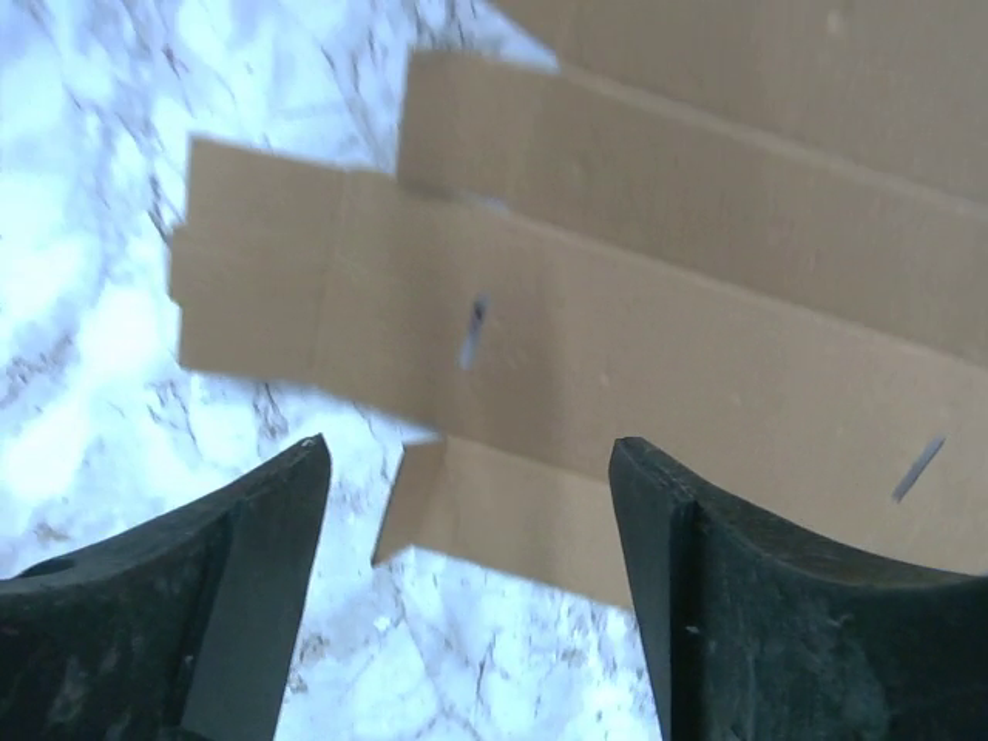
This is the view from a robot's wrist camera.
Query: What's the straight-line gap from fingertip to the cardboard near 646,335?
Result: 10.3 cm
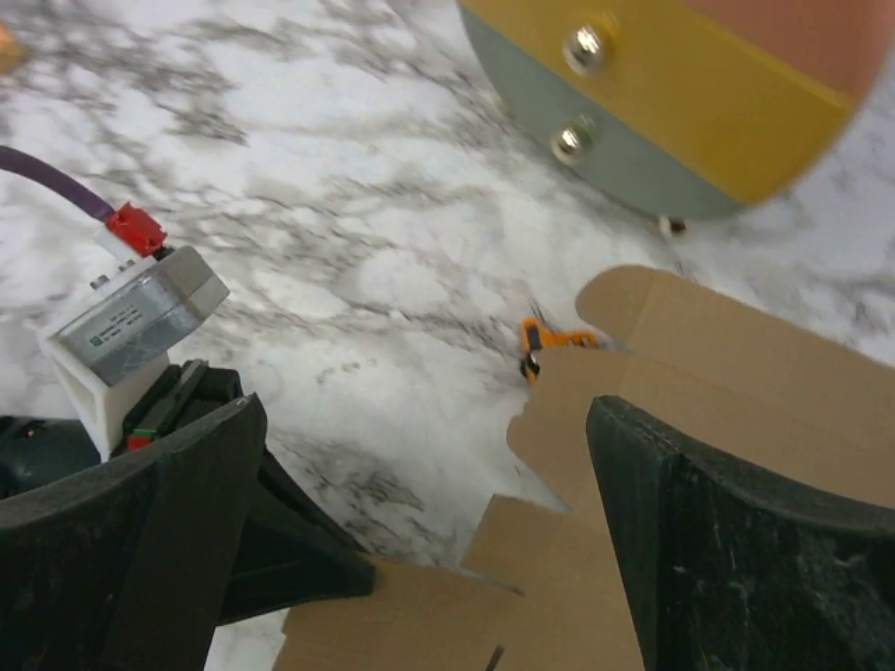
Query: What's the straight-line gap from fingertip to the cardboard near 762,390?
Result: 20.9 cm
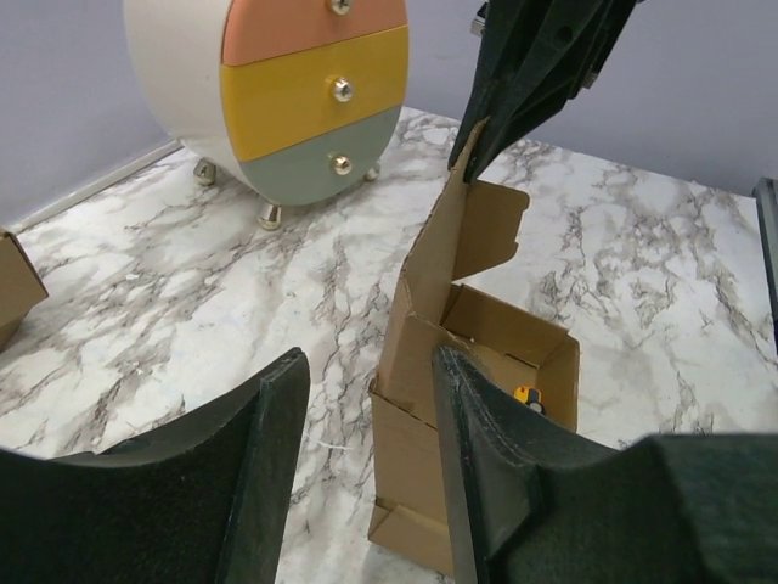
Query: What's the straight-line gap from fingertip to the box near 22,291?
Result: 33.5 cm
